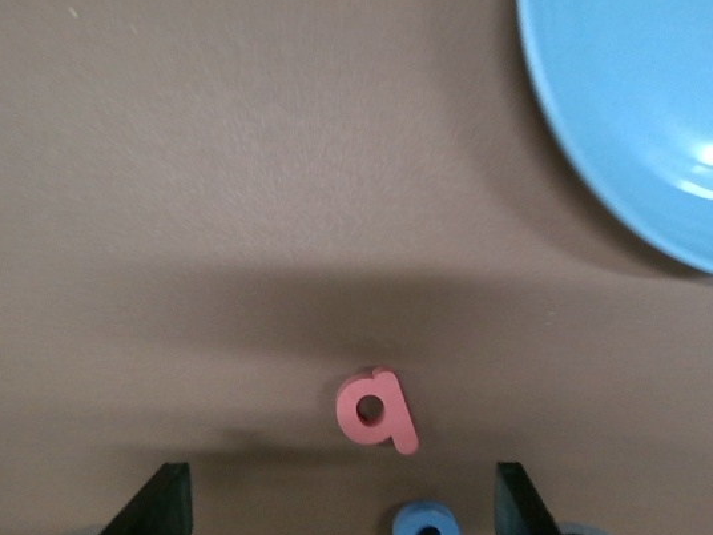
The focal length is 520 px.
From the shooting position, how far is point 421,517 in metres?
0.189

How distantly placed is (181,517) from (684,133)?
0.691ft

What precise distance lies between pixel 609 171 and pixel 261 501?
17.3 centimetres

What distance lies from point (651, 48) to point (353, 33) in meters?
0.107

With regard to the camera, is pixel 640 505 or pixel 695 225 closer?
pixel 695 225

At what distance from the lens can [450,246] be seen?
188 mm

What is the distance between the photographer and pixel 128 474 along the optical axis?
0.618ft

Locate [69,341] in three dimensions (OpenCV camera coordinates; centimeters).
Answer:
(-10.1, 2.6, 18.3)

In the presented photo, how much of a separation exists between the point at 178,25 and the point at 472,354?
0.508ft

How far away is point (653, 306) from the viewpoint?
0.637 ft

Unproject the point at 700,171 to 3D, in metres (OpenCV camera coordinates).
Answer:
(0.127, -0.036, 0.185)

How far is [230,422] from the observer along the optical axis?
189 mm

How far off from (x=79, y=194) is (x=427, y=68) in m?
0.128

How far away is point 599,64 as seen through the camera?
0.589 feet

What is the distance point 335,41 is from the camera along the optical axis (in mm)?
180

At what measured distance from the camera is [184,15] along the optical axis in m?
0.177

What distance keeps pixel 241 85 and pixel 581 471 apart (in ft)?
0.634

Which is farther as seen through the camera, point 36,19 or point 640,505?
point 640,505

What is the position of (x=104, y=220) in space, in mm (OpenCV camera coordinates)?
(-87, -16, 181)

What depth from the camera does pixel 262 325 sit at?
0.187 m
